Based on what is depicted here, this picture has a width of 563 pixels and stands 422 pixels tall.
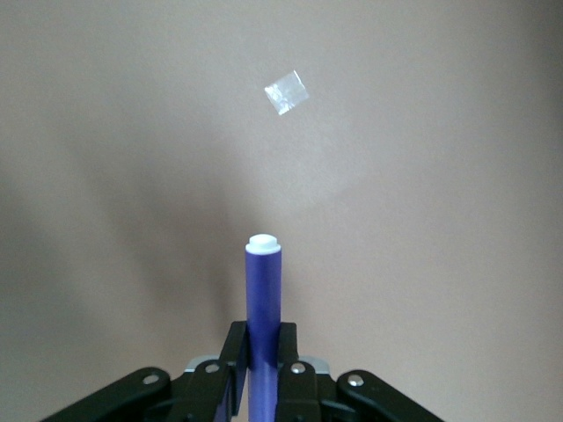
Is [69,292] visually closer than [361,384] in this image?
No

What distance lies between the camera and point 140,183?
0.892 ft

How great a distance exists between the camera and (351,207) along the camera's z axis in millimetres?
289

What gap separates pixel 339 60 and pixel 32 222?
27.7cm

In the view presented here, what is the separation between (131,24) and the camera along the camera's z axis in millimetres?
255

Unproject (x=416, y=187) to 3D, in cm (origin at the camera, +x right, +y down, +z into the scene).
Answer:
(11.3, -2.3, 29.1)

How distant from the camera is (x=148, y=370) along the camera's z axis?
112 millimetres

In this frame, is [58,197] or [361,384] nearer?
[361,384]

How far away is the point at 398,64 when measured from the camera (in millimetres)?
275

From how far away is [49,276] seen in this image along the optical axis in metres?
0.276

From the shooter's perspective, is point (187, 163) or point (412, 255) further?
point (412, 255)

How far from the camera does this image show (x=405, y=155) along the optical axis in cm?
28.7

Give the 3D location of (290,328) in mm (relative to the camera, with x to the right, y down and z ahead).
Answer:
(3, 51, 153)

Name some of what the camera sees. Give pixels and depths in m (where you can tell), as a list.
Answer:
- small clear scrap (286, 91)
- purple pen (263, 308): 0.145 m

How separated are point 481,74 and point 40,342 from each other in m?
0.432

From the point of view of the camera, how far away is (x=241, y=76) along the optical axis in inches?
10.50

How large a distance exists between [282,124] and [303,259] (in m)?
0.114
